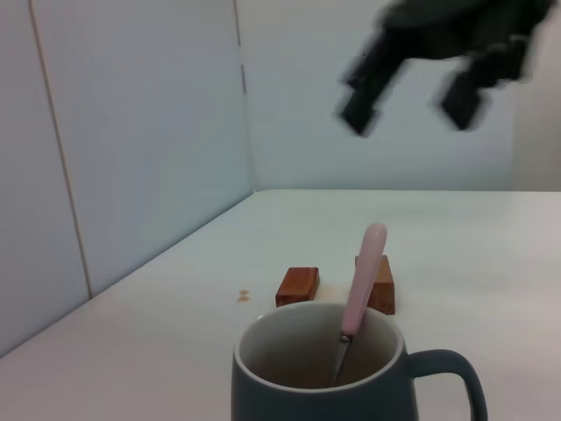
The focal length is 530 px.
In this image, the depth of the point at [273, 216] is roughly 783 millimeters.
The photo places the point at [546, 288] at a depth of 489 millimeters.
The point at [478, 353] appears at a camera distance of 403 millimeters.
